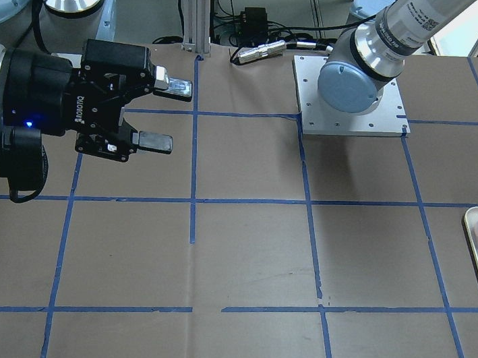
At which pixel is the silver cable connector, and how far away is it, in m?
(278, 47), 1.200 m
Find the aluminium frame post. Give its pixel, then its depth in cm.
(195, 7), 109.2 cm
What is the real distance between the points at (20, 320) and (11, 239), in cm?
17.1
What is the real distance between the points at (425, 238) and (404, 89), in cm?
42.6
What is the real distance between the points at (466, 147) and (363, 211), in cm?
32.4
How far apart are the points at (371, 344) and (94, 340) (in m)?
0.489
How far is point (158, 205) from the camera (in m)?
0.956
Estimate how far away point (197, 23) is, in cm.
112.6
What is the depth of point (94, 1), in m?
0.882
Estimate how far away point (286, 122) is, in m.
1.092
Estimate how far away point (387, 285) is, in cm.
89.7
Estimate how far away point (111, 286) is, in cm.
86.8
